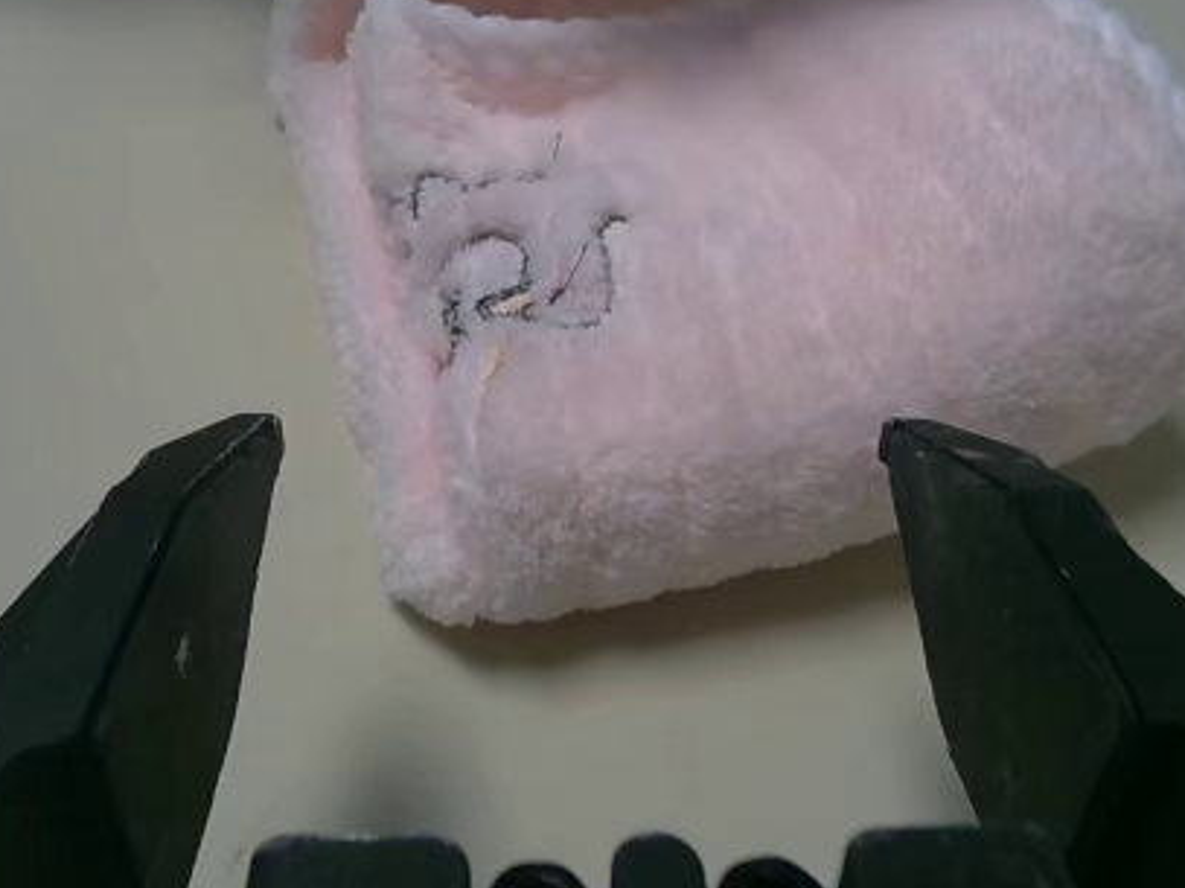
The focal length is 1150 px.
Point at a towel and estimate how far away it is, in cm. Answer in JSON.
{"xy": [662, 222], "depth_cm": 17.5}
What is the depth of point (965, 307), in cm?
15.7
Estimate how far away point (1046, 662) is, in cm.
8.8
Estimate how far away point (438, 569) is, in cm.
16.0
